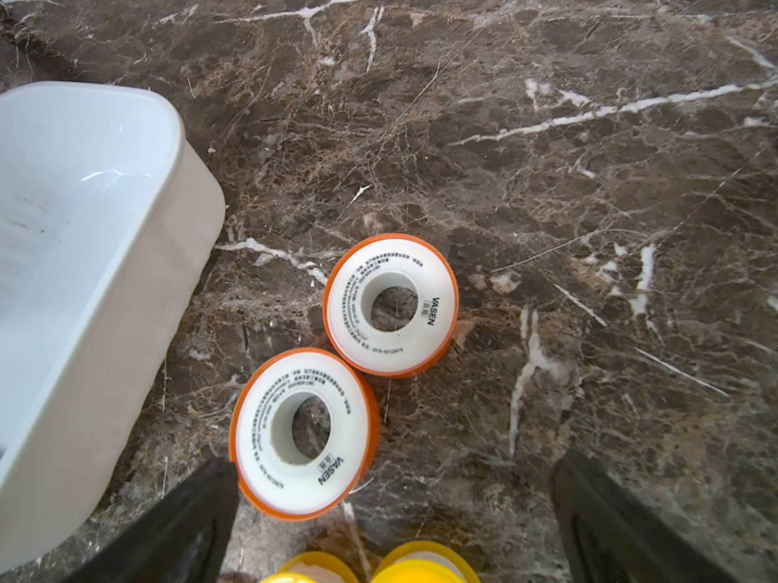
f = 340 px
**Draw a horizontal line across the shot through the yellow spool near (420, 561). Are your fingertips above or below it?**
The fingertips appear above the yellow spool near (420, 561) in the shot.

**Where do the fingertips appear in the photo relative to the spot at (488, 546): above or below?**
The fingertips appear above the spot at (488, 546) in the photo.

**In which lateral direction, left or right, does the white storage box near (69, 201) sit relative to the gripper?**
Left, that's it.

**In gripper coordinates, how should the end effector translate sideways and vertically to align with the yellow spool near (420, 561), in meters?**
Shift 0.01 meters to the right and 0.07 meters down.

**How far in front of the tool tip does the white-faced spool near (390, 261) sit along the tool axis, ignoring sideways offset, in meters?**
Roughly 0.11 meters ahead of the tips.

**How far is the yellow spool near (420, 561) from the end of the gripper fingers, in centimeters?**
Close to 7 centimeters.

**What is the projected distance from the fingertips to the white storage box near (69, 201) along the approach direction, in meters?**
About 0.18 meters along the axis.

